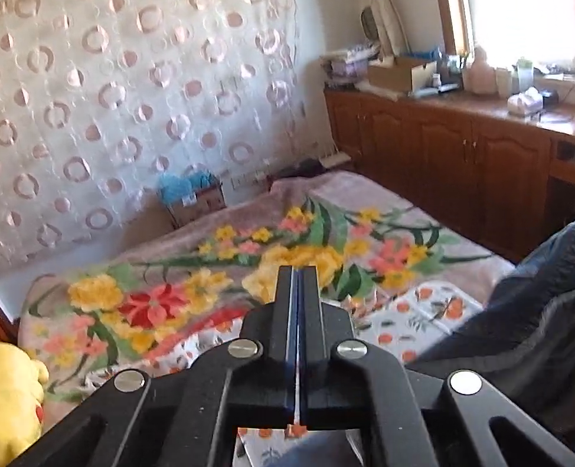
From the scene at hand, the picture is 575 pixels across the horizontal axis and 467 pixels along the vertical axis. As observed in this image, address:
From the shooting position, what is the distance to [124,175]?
182.6 centimetres

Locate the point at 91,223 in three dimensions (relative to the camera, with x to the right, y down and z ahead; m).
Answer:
(-1.092, -0.030, 1.827)

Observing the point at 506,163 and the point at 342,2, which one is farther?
the point at 342,2

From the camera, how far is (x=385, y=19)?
5.803 feet

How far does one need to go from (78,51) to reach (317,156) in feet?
5.153

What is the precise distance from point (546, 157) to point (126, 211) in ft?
6.715

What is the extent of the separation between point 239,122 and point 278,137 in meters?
0.264

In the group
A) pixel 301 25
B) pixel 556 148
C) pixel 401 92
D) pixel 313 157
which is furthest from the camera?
pixel 313 157

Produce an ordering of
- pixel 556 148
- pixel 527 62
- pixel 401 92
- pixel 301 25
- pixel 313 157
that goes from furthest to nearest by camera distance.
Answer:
pixel 313 157 → pixel 301 25 → pixel 401 92 → pixel 527 62 → pixel 556 148

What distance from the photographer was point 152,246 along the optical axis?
52.31 inches

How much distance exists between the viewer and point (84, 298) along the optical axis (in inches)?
42.42

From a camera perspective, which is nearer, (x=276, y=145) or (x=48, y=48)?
(x=48, y=48)

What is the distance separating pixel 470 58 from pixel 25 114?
7.505ft

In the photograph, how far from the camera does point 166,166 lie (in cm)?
192.5

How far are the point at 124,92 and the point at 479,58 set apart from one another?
178.8 cm

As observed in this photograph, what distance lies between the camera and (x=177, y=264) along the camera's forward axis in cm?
121.5

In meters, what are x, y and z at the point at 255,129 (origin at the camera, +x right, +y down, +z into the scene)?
(-0.186, -0.602, 2.050)

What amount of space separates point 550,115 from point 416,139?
0.692 m

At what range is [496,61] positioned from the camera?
139.8cm

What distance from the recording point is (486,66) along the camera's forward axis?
1.377 metres

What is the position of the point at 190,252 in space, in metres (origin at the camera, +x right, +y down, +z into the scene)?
(-0.345, 0.073, 1.267)

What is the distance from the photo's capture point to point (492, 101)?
1.355m

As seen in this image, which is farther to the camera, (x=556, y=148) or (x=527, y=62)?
(x=527, y=62)
